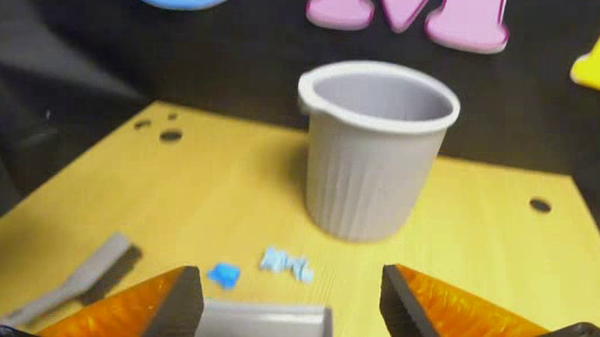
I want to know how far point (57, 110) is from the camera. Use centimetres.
63.2 cm.
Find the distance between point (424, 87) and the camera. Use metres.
0.402 m.
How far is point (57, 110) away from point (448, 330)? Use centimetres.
78.6 cm.
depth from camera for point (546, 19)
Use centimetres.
36.1 cm.
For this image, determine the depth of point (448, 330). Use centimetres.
9.6 cm.
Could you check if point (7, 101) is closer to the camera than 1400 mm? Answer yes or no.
Yes.
